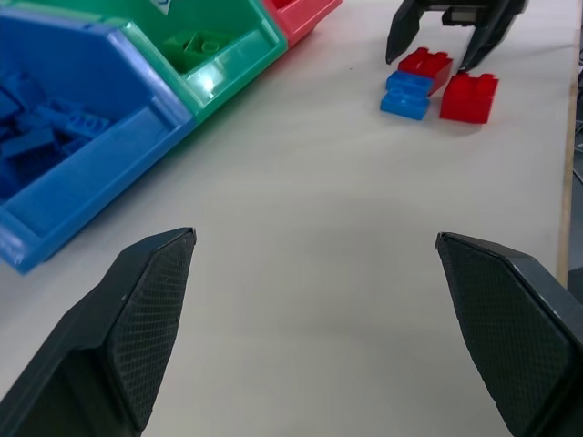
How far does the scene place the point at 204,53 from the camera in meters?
0.265

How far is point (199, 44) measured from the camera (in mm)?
274

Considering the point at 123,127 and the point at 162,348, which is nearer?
the point at 162,348

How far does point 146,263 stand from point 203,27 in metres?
0.280

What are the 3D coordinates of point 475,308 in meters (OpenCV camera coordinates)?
(0.043, 0.020, 0.082)

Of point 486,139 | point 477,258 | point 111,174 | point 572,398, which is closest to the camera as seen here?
point 572,398

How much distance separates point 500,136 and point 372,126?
8.8 cm

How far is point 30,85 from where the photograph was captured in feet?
0.805

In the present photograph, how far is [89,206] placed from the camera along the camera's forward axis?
0.174m

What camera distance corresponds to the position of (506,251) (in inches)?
3.05

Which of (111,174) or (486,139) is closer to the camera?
(111,174)

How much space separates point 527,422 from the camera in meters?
0.065

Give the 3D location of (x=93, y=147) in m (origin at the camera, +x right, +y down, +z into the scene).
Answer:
(-0.099, -0.037, 0.179)

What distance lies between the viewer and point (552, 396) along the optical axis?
0.196 ft

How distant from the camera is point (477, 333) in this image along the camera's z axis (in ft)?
0.265

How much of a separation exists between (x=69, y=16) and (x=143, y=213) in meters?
0.120

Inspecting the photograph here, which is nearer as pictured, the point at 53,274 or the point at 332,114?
the point at 53,274

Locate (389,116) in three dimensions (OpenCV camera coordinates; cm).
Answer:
(7.3, -7.7, 26.7)

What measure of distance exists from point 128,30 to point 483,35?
0.784 feet

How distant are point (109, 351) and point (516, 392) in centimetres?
7.3

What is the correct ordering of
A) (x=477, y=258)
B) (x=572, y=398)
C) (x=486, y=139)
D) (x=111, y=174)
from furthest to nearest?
(x=486, y=139)
(x=111, y=174)
(x=477, y=258)
(x=572, y=398)

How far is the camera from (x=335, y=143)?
251 mm

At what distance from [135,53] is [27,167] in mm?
104
